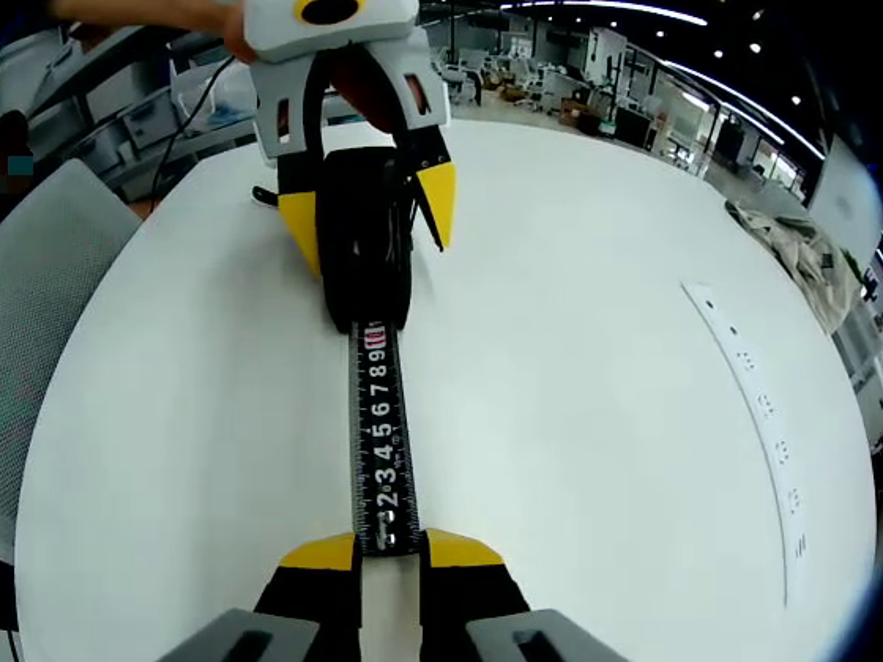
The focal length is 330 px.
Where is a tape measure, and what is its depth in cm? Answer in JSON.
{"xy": [385, 514], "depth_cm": 11.8}
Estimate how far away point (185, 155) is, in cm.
74.3
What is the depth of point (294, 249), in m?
0.231
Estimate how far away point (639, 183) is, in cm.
33.3
